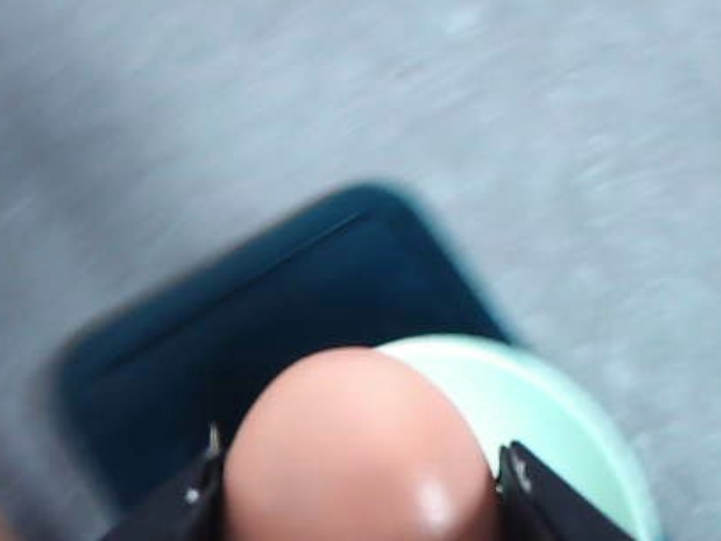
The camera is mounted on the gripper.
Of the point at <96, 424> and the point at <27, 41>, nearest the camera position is the point at <96, 424>.
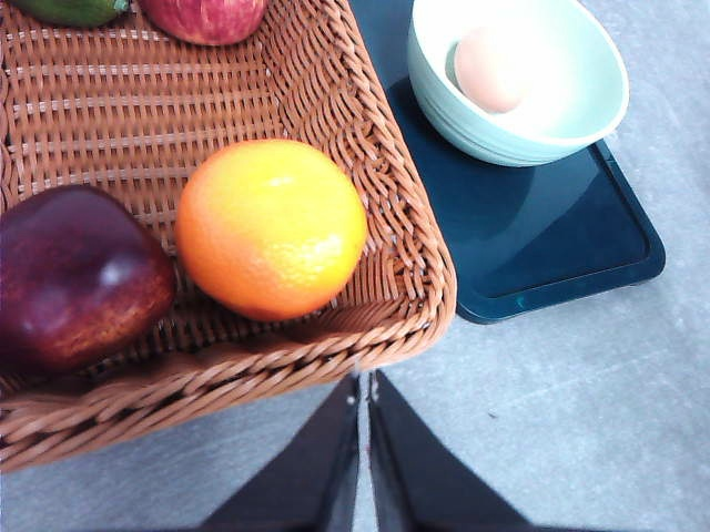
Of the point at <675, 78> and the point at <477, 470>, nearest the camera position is the point at <477, 470>.
